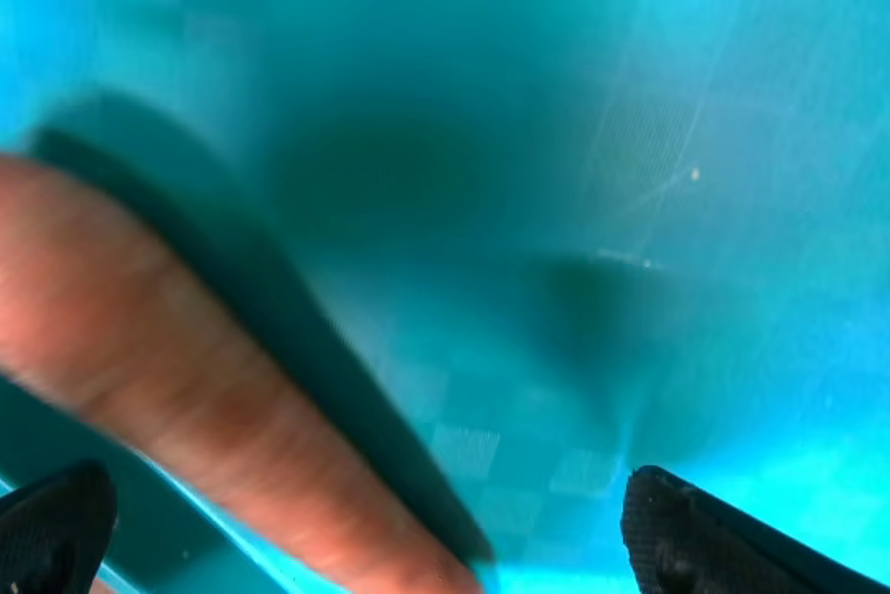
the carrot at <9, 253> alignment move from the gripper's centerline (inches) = 1.8 to the left; 1.8 up
